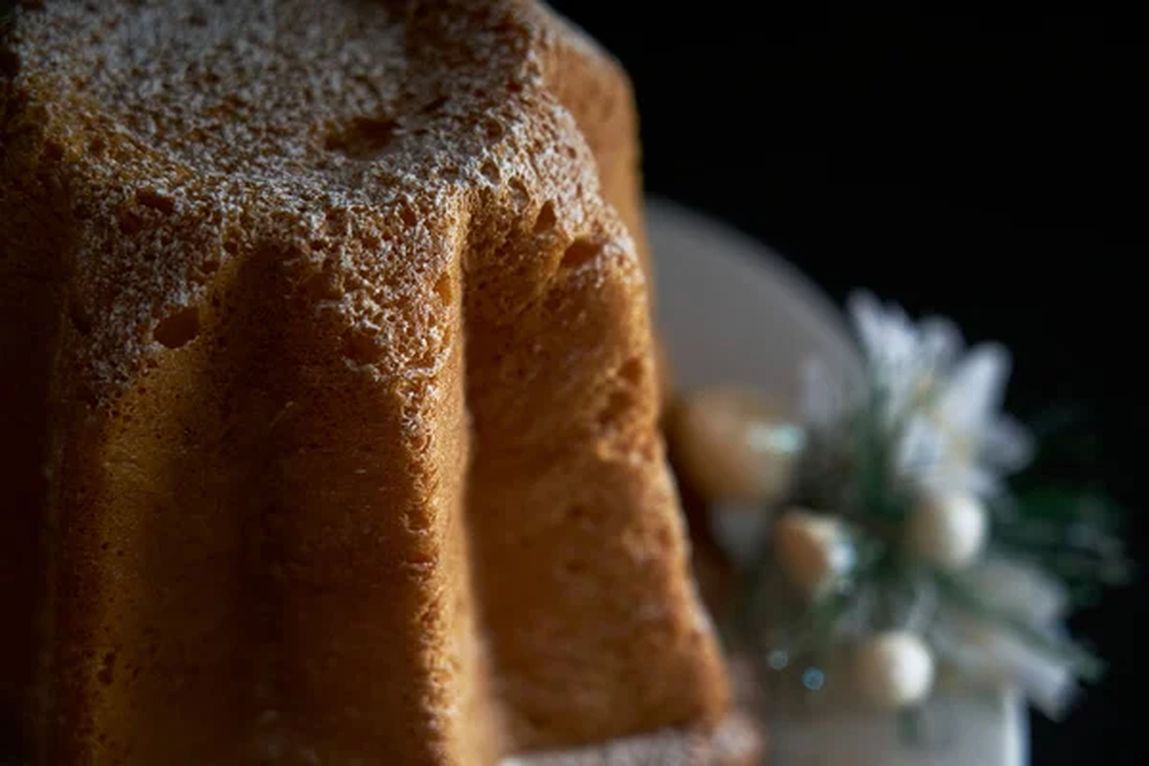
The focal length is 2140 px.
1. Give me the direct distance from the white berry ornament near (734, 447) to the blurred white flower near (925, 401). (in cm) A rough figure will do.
about 4 centimetres
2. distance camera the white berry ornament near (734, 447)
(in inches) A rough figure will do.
about 18 inches
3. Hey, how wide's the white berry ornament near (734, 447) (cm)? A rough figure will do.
about 3 centimetres
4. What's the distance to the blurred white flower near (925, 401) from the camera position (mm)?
about 458 millimetres
